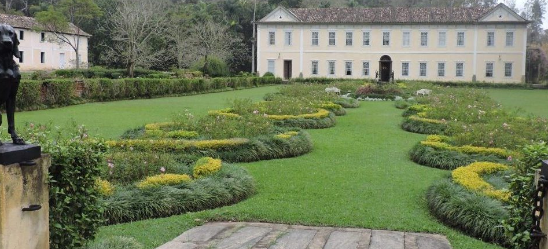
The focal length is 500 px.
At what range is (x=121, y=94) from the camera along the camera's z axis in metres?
21.4

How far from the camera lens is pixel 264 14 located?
4664 cm

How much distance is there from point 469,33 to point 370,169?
34448 mm

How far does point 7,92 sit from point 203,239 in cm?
223

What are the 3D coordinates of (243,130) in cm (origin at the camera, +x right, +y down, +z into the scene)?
(-59, 12, 974)

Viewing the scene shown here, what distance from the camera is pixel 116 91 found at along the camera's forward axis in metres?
21.0

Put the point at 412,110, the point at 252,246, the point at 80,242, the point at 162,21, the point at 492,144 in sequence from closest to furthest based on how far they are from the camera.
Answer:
the point at 80,242
the point at 252,246
the point at 492,144
the point at 412,110
the point at 162,21

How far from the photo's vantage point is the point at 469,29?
3851cm

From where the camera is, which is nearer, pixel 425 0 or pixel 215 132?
pixel 215 132

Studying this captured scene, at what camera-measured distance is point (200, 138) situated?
924 cm

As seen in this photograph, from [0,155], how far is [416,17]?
4025cm

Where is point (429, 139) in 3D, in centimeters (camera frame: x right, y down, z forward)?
(302, 30, 960)

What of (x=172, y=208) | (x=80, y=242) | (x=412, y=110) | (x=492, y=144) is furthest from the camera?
(x=412, y=110)

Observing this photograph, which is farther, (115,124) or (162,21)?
(162,21)

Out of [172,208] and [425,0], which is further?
[425,0]

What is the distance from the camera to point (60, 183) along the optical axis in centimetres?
330

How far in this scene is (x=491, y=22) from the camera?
37.9 metres

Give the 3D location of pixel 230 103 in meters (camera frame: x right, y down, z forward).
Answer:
(-1.41, -0.66, 16.16)

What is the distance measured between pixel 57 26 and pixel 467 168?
3089cm

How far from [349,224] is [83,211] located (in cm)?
266

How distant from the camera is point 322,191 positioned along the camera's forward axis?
6.56 m

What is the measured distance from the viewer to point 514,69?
38.3m

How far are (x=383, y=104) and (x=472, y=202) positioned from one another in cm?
1588
